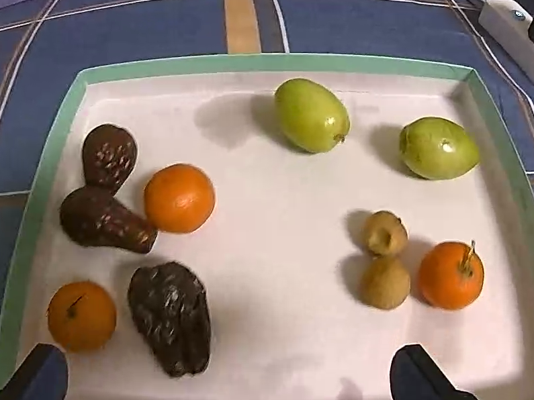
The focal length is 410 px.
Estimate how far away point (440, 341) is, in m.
0.188
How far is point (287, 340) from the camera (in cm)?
19.6
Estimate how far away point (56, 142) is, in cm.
24.1
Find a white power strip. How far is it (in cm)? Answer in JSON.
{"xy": [505, 19], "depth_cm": 28.4}
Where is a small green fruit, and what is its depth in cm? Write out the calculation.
Position in the image: (312, 116)
Endpoints: (280, 85), (339, 144)
Size in the image = √((339 − 280)² + (144 − 85)²) = 83 px
Real size ≈ 4.9 cm
Distance from the camera = focal length × real size / size in the image = 410 × 4.9 / 83 = 24.2 cm
